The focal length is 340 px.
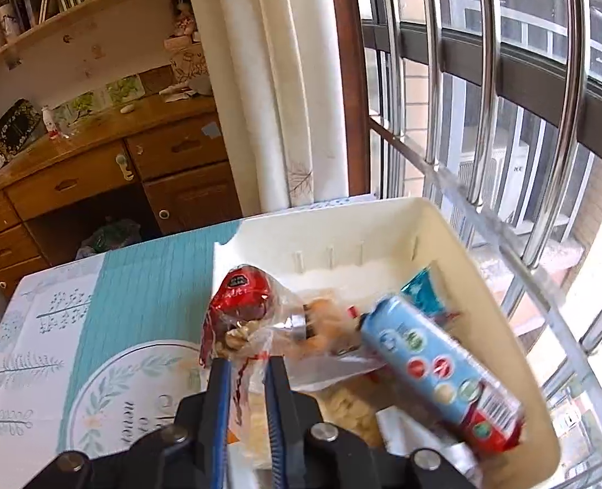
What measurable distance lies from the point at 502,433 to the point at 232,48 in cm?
48.0

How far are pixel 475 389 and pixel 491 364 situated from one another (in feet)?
0.214

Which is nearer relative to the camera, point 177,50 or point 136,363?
point 136,363

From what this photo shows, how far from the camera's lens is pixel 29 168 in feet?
2.690

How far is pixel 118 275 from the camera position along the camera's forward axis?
17.92 inches

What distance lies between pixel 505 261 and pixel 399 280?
0.442 ft

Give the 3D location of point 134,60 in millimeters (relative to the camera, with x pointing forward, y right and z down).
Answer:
(1143, -650, -796)

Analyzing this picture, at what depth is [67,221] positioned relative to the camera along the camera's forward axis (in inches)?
46.60

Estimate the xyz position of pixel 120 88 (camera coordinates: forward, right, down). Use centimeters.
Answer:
(120.2, -74.0, -69.8)

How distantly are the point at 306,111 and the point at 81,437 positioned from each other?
476 millimetres

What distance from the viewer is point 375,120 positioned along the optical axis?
0.652m

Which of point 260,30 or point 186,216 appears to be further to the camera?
point 186,216

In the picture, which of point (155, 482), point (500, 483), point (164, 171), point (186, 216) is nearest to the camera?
point (155, 482)

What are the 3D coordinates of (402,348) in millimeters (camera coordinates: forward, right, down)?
(224, 73, 71)

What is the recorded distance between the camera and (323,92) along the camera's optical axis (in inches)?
16.20

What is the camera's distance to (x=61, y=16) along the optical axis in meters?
0.749

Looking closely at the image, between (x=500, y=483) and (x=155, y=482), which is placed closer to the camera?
(x=155, y=482)

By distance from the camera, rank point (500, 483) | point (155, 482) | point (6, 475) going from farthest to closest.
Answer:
point (6, 475)
point (500, 483)
point (155, 482)

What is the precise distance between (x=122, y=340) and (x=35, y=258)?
39.84 inches

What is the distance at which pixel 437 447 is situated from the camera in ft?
0.609

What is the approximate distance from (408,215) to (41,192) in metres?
1.092

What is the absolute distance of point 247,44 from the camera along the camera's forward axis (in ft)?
1.210

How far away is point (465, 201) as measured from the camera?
414mm
